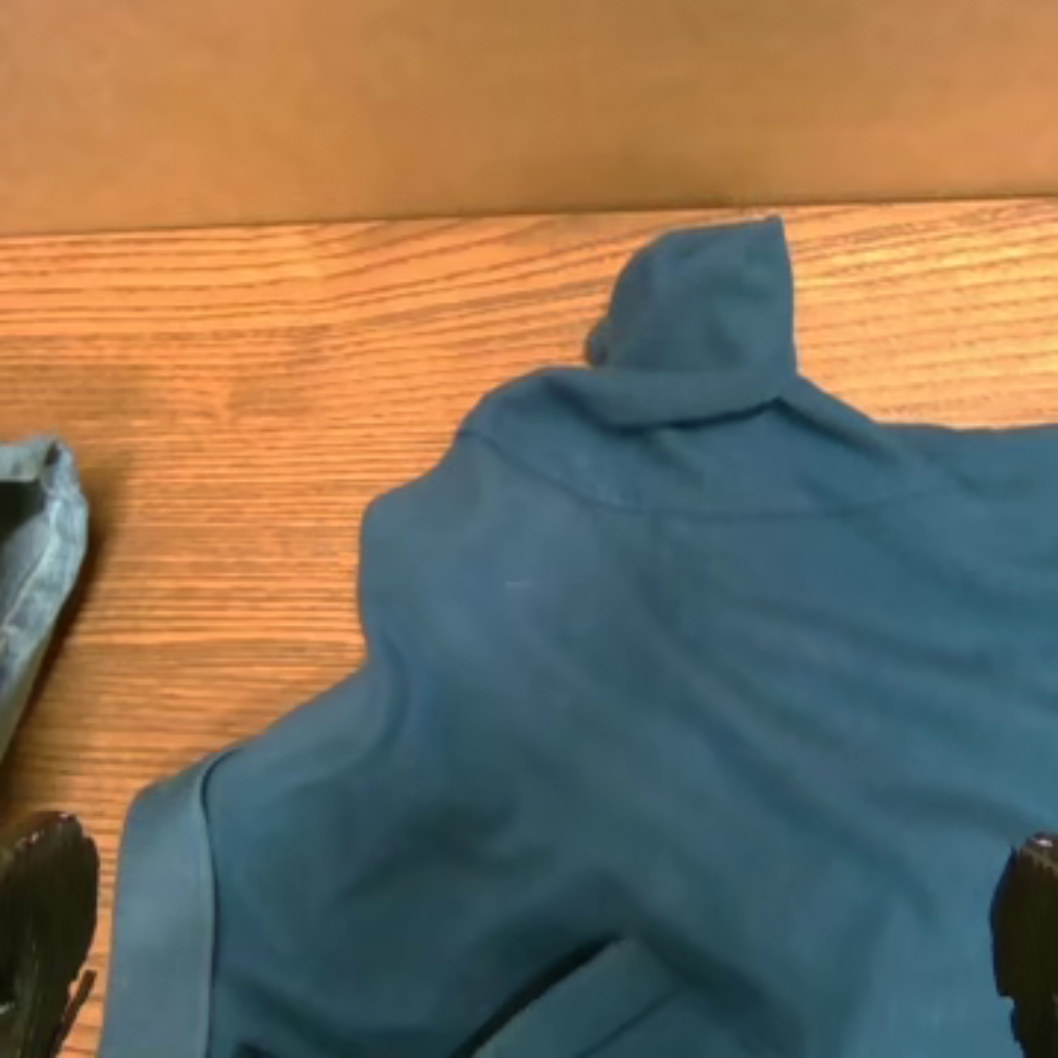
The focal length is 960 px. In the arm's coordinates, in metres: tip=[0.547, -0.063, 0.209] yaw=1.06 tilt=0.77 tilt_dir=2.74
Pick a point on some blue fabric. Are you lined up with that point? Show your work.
Blue fabric: at (794, 645)
Going straight down, the gripper lands at: (617, 849)
Error right in the picture ≈ 0.057 m
Error up in the picture ≈ 0.063 m
Picture right, in the arm's axes = (cos(yaw), sin(yaw)) = (cos(1.06), sin(1.06)) = (0.489, 0.872)
Picture up, in the arm's axes = (-sin(yaw), cos(yaw)) = (-0.872, 0.489)
Move = error right * picture right + error up * picture up = 0.057 * (0.489, 0.872) + 0.063 * (-0.872, 0.489) = (-0.027, 0.081) m
Goal = tip + move = (0.547, -0.063) + (-0.027, 0.081) = (0.520, 0.018) m
Distance to move = sqrt((-0.027)^2 + 0.081^2) = 0.085 m
Lined up (within 0.02 m)? 0.085 >= 0.02, so no
